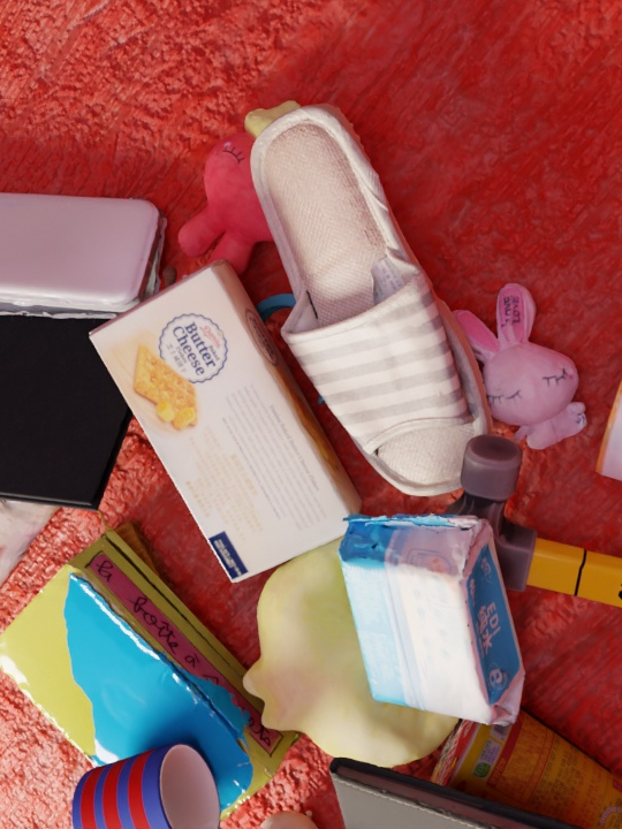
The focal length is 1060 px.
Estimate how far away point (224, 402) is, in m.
0.72
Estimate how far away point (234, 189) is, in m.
0.73
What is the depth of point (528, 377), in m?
0.67
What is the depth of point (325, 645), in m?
0.72
